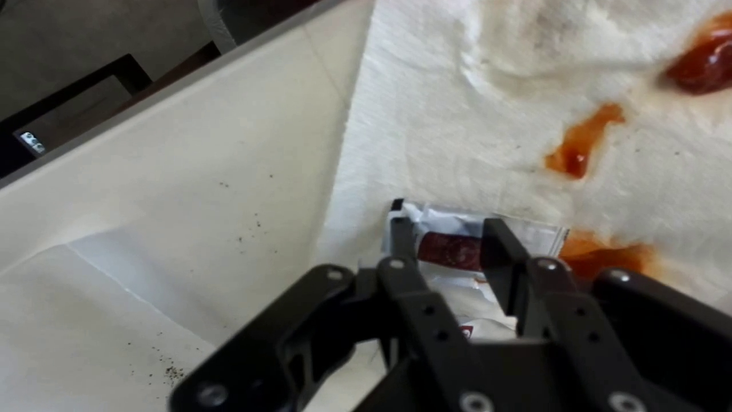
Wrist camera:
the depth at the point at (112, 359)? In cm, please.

24.1 centimeters from the camera.

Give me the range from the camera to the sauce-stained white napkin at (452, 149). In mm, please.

It's 157 millimeters away.

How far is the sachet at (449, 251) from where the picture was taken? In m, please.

Somewhere near 0.180 meters.

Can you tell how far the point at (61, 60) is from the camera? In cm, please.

101.2 centimeters or so.

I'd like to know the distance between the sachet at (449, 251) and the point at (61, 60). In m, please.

Approximately 1.198 meters.

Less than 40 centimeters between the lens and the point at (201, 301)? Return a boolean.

true

